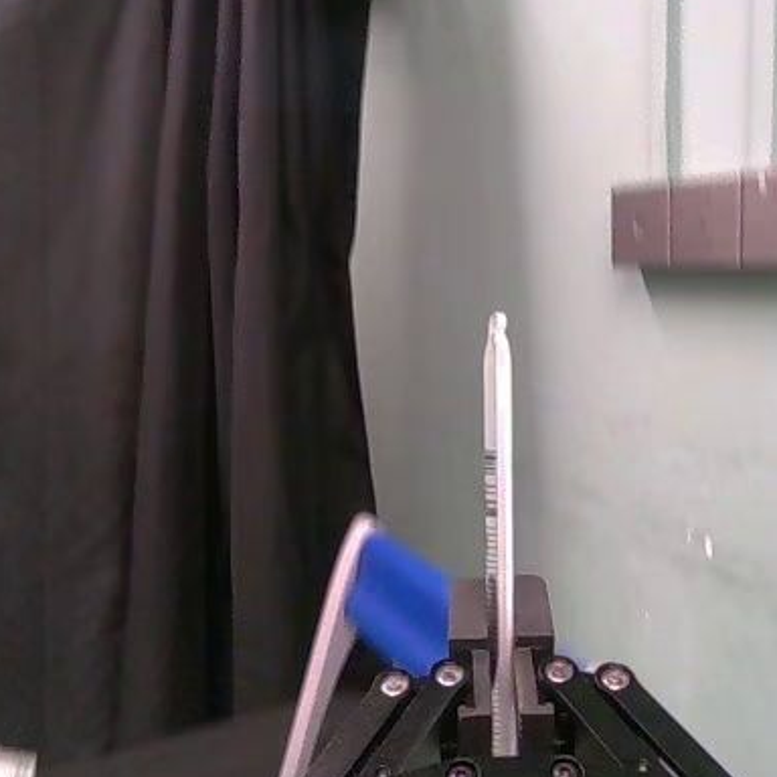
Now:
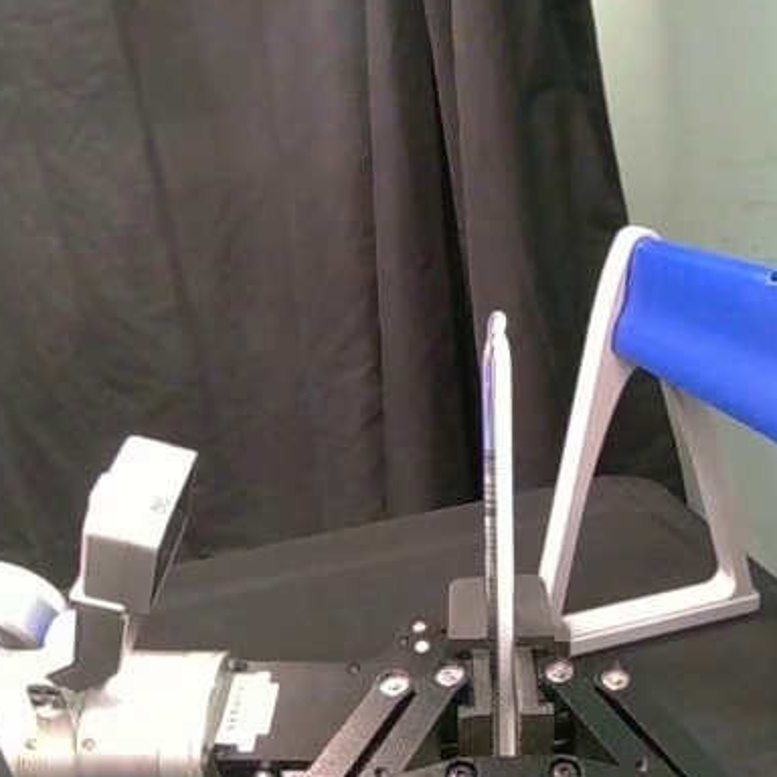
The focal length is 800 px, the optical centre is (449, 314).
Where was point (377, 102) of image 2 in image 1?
[154, 332]
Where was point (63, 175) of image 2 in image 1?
out of view
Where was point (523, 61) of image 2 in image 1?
[290, 317]
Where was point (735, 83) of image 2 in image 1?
[461, 344]
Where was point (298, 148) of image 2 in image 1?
[68, 358]
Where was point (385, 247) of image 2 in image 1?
[147, 463]
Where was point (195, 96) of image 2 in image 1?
out of view
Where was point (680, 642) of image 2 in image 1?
out of view
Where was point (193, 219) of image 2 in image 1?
out of view
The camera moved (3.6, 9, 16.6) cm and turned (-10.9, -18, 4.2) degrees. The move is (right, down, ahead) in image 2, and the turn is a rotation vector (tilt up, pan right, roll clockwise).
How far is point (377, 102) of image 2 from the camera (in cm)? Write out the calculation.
Match in image 1: (154, 332)
Lens distortion: small
With the camera's turn undone = (154, 332) rotated by (10.9, 18, -4.2) degrees = (413, 193)
Disparity in y = 193 - 102 = 91 px
Pixels from centre = 193 - 314 = -121 px
Depth = (focal length * move down - pixels from centre * move ahead) / disparity = (800 * 9 - (-121) * 16.6) / 91 = (7200 - (-2008.6)) / 91 = 9208.6 / 91 = 101.2 cm
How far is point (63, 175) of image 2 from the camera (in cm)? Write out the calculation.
Match in image 1: out of view, so can't triangulate
Depth ≈ 119.5 cm
